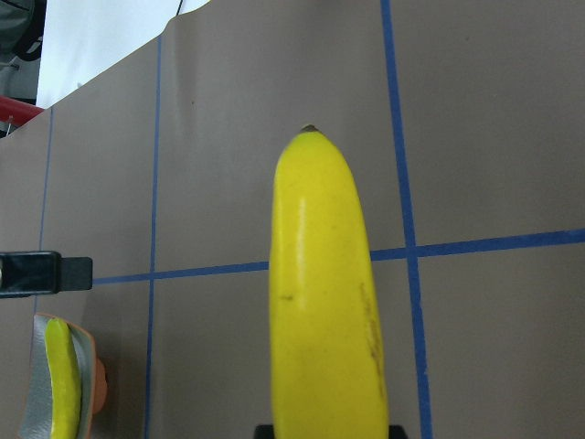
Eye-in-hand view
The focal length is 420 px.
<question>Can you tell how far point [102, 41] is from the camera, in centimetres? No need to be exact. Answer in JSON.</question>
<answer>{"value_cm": 107}</answer>
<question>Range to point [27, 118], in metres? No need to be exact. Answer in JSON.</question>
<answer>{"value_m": 1.09}</answer>
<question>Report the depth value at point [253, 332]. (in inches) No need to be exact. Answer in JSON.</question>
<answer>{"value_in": 19}</answer>
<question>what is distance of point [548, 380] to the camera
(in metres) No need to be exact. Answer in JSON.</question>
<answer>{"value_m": 0.31}</answer>
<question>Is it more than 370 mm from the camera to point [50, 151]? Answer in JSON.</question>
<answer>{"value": true}</answer>
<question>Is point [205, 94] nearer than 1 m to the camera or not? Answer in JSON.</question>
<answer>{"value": true}</answer>
